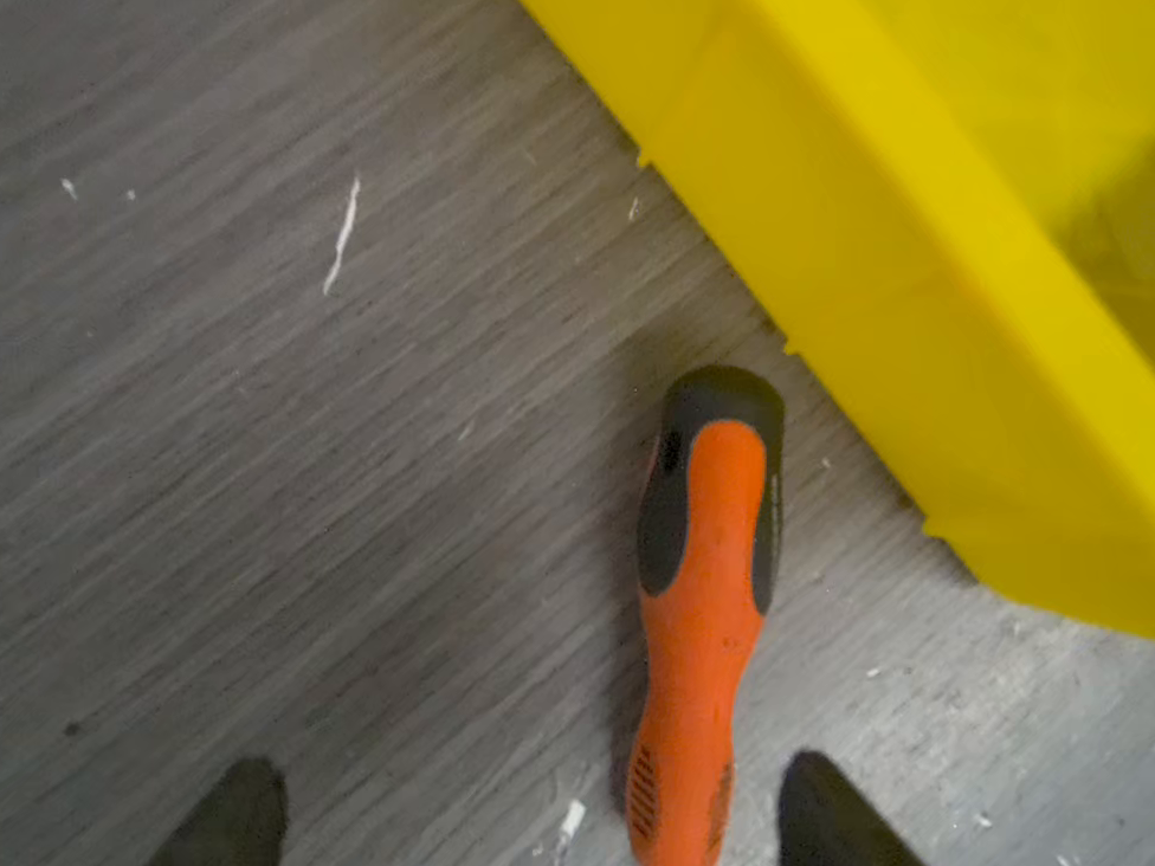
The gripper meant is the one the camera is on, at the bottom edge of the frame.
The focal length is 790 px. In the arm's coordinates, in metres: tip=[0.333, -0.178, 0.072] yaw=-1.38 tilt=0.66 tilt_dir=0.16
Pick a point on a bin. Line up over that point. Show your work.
Bin: pixel (1098, 11)
Going straight down, the gripper lands at: (492, 711)
Error right in the image ≈ 0.135 m
Error up in the image ≈ 0.139 m
Image right, in the arm's axes = (cos(yaw), sin(yaw)) = (cos(-1.38), sin(-1.38)) = (0.190, -0.982)
Image up, in the arm's axes = (-sin(yaw), cos(yaw)) = (0.982, 0.190)
Move = error right · image right + error up · image up = 0.135 · (0.190, -0.982) + 0.139 · (0.982, 0.190) = (0.162, -0.106) m
Goal = tip + move = (0.333, -0.178) + (0.162, -0.106) = (0.495, -0.284) m
Length of the move = √(0.162² + (-0.106)²) = 0.194 m
Lined up already (within 0.02 m)? 0.194 ≥ 0.02, so no
